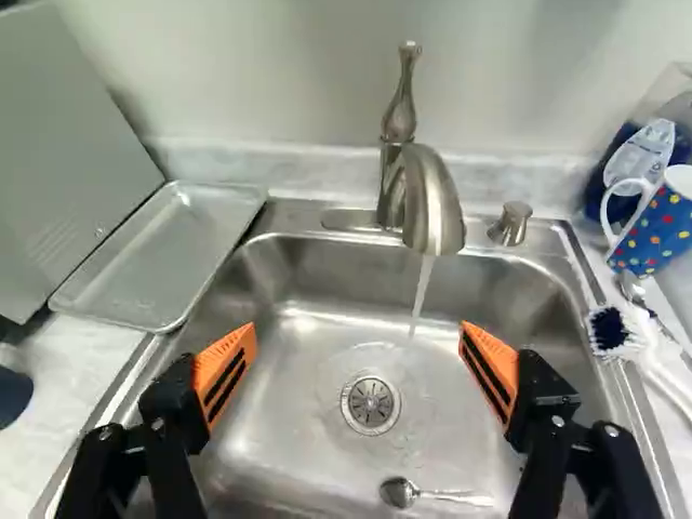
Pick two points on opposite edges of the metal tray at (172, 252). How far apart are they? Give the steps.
Actual size ≈ 32.0 cm
Edge pixels: (103, 321), (239, 186)
Apparent size = √((239 − 103)² + (321 − 186)²) = 192 px
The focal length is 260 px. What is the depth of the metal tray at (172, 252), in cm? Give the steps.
Distance = focal length × actual size / apparent size = 260 × 32.0 / 192 = 43.3 cm
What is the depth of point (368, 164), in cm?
47.3
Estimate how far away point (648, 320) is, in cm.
27.9
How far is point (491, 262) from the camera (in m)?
0.425
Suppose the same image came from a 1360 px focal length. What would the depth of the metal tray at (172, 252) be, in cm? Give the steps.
Distance = focal length × actual size / apparent size = 1360 × 32.0 / 192 = 226.7 cm
